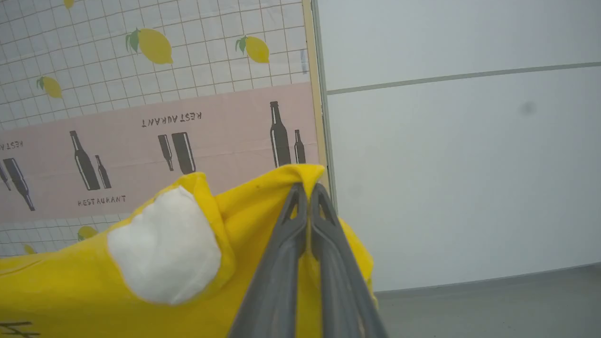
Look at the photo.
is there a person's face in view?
No, there's no face in view.
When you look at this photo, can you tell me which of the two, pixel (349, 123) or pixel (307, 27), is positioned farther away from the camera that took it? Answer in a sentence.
I think pixel (349, 123).
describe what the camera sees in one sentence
A gripper's dark jaws are at a bunched yellow cloth with a white patch, in front of a wall that is part lemon-and-bottle print and part plain white.
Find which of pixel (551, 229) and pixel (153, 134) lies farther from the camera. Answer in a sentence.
Pixel (551, 229) lies farther out.
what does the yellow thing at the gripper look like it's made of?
Soft fabric
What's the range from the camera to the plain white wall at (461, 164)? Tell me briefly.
Looks like 804 mm.
